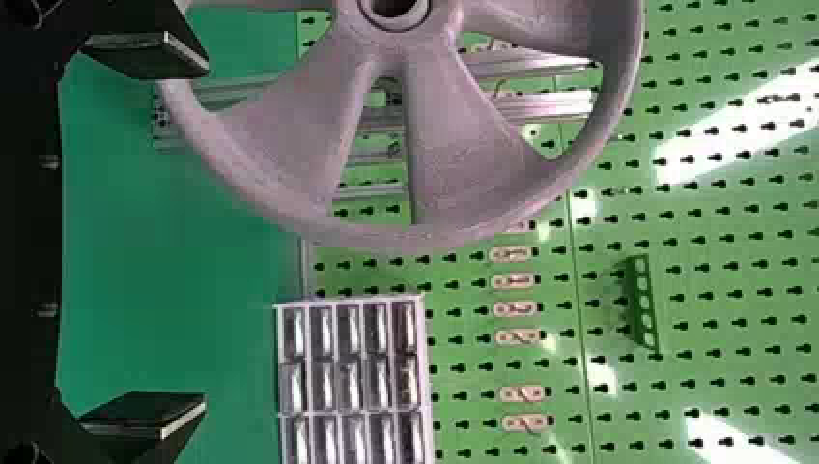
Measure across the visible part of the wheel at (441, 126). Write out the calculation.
Real size ~ 23.7 cm
Edges: (180, 126), (613, 126)
Size in the image = 613 - 180 = 433 px
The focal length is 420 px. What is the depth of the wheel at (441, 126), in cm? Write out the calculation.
Depth = focal length * real size / size in the image = 420 * 23.7 / 433 = 23.0 cm
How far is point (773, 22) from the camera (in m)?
0.773
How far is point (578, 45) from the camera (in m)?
0.267
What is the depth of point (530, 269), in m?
0.761
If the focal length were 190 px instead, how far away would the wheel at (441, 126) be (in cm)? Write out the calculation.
Depth = focal length * real size / size in the image = 190 * 23.7 / 433 = 10.4 cm
